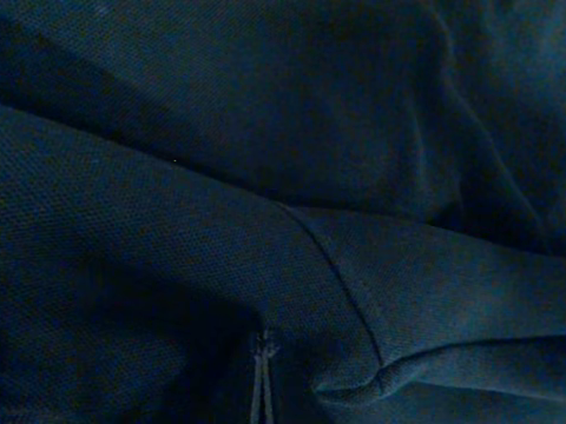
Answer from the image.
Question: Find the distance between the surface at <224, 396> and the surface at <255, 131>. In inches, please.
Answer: The distance is about 2.7in.

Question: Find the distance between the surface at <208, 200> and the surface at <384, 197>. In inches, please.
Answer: The distance is about 2.6in.

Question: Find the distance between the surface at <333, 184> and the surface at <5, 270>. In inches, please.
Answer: The distance is about 3.4in.

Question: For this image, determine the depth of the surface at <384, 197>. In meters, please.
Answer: That's 0.130m.

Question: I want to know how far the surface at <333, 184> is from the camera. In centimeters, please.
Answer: 12.1cm.

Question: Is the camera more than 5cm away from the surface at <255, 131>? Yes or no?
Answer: Yes

